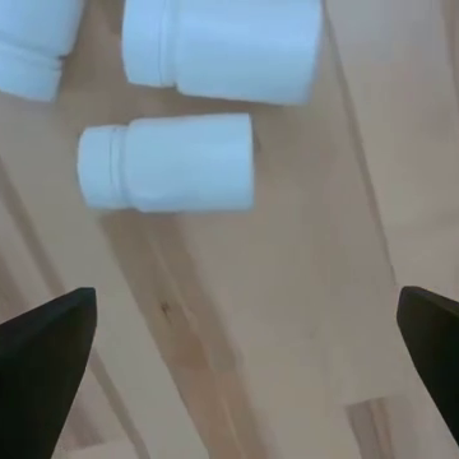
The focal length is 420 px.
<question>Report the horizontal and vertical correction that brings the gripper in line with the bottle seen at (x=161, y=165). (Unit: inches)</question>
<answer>Left by 1.2 inches, up by 0.9 inches</answer>
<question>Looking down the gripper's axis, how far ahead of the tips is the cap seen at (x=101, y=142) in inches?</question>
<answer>2.8 inches</answer>
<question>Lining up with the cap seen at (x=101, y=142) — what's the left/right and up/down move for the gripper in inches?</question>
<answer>Left by 2.1 inches, up by 1.2 inches</answer>
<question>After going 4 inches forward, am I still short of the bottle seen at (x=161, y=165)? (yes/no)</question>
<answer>No</answer>
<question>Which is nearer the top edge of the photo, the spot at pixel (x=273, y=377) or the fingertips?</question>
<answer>The fingertips</answer>
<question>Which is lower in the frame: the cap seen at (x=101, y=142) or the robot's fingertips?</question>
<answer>The robot's fingertips</answer>
